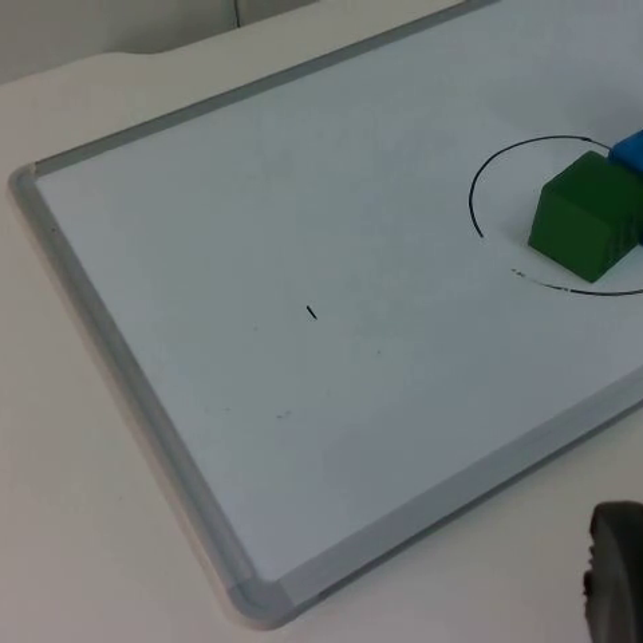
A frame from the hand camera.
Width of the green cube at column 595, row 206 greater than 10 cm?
No

